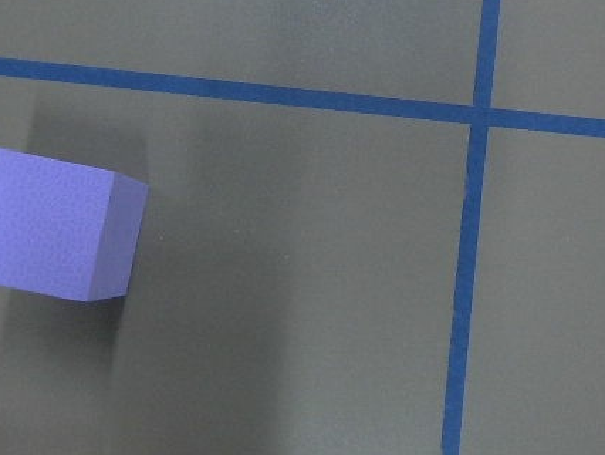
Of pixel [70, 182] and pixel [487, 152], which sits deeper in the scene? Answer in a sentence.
Depth comparison of pixel [70, 182] and pixel [487, 152]: the farther is pixel [487, 152].

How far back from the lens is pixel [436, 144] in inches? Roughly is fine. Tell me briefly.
The camera is separated from pixel [436, 144] by 14 inches.

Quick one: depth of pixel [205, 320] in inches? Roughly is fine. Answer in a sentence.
As far as I can tell, pixel [205, 320] is 14 inches from the camera.

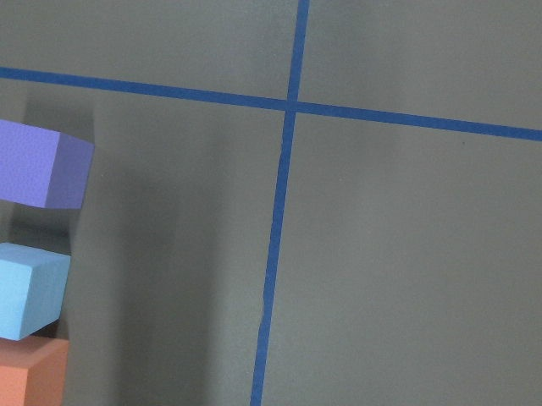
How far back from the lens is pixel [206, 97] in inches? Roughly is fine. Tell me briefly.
The camera is separated from pixel [206, 97] by 14 inches.

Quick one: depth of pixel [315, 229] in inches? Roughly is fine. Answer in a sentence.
As far as I can tell, pixel [315, 229] is 14 inches from the camera.

